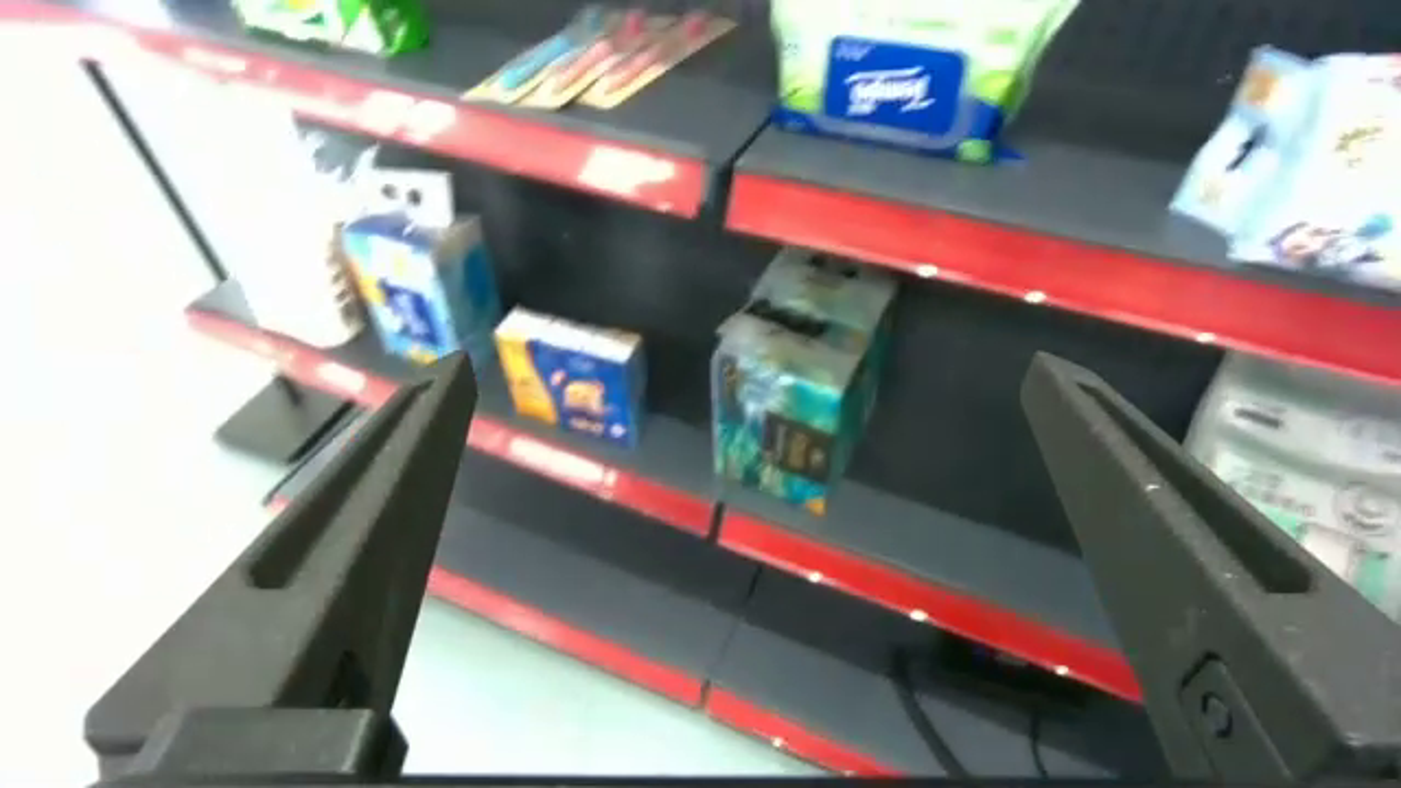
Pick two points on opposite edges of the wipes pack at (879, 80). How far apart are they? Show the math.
Real size ~ 16.8 cm
Endpoints: (780, 80), (1029, 80)
Size in pixels = 1029 - 780 = 249 px
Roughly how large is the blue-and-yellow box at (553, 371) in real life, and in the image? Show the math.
Real size ~ 15.6 cm
Endpoints: (502, 360), (641, 392)
Size in pixels = sqrt((641 - 502)**2 + (392 - 360)**2) = 143 px
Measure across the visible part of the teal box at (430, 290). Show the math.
Real size ~ 15.3 cm
Endpoints: (360, 288), (496, 292)
Size in pixels = sqrt((496 - 360)**2 + (292 - 288)**2) = 136 px
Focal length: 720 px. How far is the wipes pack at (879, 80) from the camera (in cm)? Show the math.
Distance = focal length * real size / size in pixels = 720 * 16.8 / 249 = 48.6 cm
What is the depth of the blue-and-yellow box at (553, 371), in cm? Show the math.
Distance = focal length * real size / size in pixels = 720 * 15.6 / 143 = 78.5 cm
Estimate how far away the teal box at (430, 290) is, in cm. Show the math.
Distance = focal length * real size / size in pixels = 720 * 15.3 / 136 = 81.0 cm
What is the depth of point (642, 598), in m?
1.04
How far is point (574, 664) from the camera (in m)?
1.06
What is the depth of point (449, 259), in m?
0.78
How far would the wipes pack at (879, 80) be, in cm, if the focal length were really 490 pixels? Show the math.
Distance = focal length * real size / size in pixels = 490 * 16.8 / 249 = 33.1 cm
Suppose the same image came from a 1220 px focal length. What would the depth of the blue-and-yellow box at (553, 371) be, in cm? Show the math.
Distance = focal length * real size / size in pixels = 1220 * 15.6 / 143 = 133.1 cm
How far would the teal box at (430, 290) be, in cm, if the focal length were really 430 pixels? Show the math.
Distance = focal length * real size / size in pixels = 430 * 15.3 / 136 = 48.4 cm
